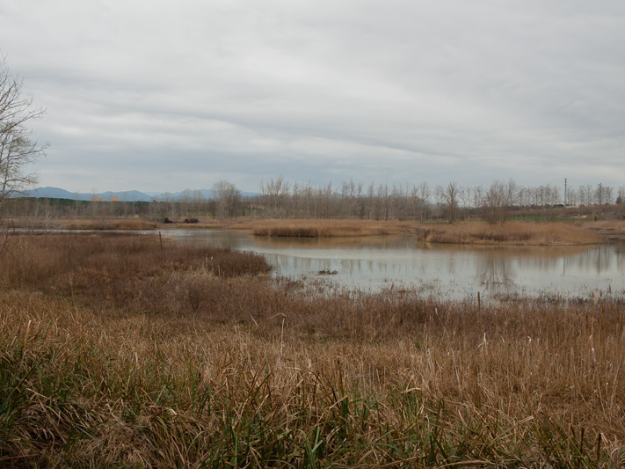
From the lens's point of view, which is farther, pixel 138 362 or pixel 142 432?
pixel 138 362

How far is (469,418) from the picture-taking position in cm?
267

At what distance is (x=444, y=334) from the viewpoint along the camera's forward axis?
641 cm

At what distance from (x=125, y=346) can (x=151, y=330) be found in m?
1.63

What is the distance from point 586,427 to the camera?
9.77 feet

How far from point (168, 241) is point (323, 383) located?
27.6 m

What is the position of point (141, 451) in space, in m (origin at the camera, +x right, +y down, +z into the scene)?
(-0.95, 1.20, 2.31)

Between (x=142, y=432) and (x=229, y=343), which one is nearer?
(x=142, y=432)

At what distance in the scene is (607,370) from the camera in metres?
4.51

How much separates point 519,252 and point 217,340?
21880mm

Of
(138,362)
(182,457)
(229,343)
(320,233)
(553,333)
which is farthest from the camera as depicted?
(320,233)

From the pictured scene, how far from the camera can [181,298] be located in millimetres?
9100

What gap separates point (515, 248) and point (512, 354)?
2336 centimetres

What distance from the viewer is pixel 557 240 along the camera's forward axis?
1111 inches

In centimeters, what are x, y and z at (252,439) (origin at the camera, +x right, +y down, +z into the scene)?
(-33, 115, 233)

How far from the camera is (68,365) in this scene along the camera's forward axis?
3278 mm

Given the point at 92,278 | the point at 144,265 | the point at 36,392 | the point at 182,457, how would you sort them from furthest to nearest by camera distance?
the point at 144,265
the point at 92,278
the point at 36,392
the point at 182,457

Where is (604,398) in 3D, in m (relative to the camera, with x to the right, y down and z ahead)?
(2.80, 1.57, 3.98)

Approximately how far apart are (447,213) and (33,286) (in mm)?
60825

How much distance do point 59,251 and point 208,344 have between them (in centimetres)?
1231

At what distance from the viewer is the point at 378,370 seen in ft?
14.9

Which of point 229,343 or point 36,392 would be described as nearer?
point 36,392

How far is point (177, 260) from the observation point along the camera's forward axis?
15820mm
